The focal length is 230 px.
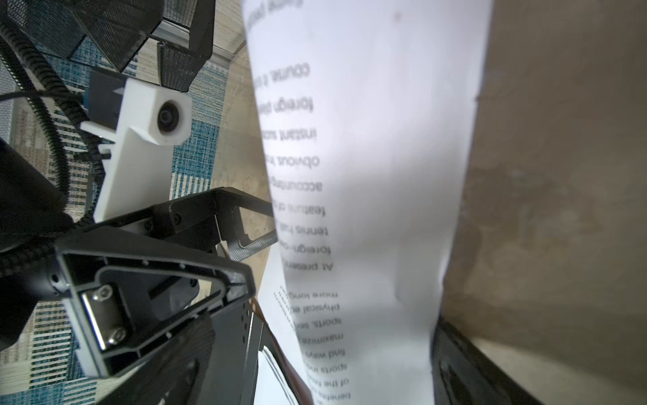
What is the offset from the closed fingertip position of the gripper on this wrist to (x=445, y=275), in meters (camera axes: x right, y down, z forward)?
(0.055, -0.020, 0.002)

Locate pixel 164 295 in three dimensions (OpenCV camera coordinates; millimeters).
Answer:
(-87, 50, 127)

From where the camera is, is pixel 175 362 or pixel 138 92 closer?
pixel 175 362

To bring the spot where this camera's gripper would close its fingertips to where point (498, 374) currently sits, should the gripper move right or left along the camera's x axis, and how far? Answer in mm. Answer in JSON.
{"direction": "right", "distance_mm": 51}

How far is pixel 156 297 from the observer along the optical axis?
12.4 centimetres

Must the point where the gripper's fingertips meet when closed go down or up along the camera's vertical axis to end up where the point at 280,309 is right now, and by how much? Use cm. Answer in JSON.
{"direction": "down", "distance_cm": 4.3}

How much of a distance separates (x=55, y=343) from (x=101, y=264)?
767mm

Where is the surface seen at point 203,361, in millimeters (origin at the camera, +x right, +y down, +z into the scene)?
(-45, 58, 87)

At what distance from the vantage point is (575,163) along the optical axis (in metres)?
0.069

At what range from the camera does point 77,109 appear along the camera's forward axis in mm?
142

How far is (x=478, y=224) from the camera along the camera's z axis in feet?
0.291

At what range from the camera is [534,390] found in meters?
0.071

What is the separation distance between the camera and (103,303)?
0.348 feet

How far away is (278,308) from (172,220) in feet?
0.382

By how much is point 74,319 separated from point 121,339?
21mm

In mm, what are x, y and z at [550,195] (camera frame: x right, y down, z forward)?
(75, -1, 73)

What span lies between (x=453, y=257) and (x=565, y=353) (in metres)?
0.038

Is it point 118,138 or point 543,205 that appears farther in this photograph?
point 118,138

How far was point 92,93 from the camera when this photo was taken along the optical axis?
5.40 inches

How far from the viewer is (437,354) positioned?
0.087 metres

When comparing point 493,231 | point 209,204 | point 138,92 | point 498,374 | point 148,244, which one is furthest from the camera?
point 209,204

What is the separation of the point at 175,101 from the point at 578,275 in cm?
20.4

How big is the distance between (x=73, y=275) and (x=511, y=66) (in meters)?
0.196

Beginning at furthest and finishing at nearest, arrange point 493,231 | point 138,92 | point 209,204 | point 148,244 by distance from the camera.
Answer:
point 209,204
point 138,92
point 148,244
point 493,231

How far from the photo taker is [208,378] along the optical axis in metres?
0.378

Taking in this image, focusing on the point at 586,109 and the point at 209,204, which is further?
the point at 209,204

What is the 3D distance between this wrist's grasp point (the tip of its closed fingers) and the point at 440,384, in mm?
49
